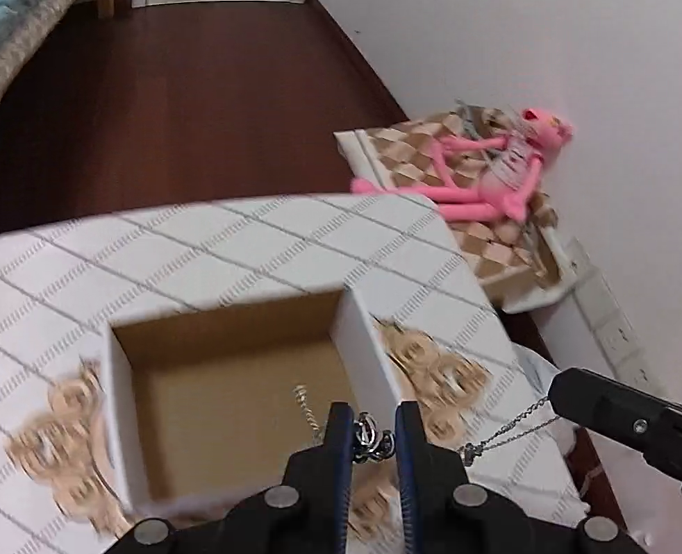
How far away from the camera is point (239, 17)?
5.872 feet

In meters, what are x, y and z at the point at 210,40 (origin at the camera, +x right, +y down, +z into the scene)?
(-0.580, -1.027, 1.585)

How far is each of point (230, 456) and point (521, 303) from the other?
0.671 metres

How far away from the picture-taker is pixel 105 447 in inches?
10.35

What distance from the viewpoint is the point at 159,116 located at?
1201 mm

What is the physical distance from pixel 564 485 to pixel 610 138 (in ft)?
2.077

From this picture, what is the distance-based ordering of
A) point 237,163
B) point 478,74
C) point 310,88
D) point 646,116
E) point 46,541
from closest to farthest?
1. point 46,541
2. point 646,116
3. point 478,74
4. point 237,163
5. point 310,88

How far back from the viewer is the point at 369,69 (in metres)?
1.513

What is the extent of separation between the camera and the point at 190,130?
1.184 metres

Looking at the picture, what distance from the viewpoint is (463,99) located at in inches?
40.80

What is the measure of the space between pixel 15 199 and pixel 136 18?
4.306 feet

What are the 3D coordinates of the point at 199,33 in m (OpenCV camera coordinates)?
(-0.646, -1.092, 1.612)

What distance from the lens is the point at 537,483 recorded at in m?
0.313

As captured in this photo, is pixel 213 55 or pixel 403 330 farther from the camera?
pixel 213 55

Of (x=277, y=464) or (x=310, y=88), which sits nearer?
(x=277, y=464)

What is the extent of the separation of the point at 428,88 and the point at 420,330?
103.1 centimetres

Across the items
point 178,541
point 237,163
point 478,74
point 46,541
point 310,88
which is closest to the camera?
point 178,541

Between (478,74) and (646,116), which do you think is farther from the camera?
(478,74)

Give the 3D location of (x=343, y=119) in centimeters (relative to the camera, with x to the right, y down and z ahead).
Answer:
(0.3, -53.8, 138.3)

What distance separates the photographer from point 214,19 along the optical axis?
1735 mm

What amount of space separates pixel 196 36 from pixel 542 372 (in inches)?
72.15

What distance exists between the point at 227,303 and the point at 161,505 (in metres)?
0.137

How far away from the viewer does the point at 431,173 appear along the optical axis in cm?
89.5
